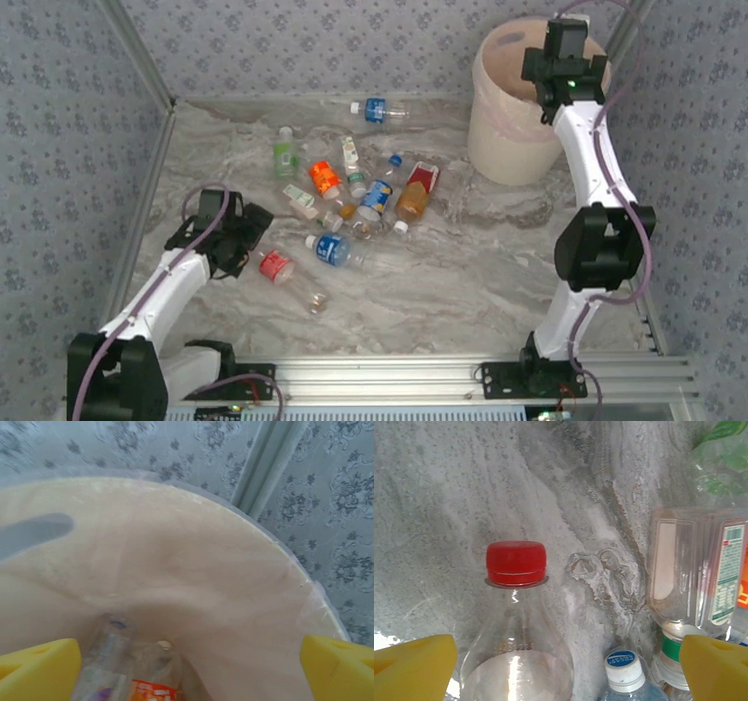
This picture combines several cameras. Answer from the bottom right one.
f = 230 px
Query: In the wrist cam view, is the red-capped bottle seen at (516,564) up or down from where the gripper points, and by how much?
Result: up by 1.0 in
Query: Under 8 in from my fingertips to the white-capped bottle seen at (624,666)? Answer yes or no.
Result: yes
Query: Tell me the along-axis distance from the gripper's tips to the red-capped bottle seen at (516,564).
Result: 1.0 in
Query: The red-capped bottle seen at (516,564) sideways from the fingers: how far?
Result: left by 0.9 in
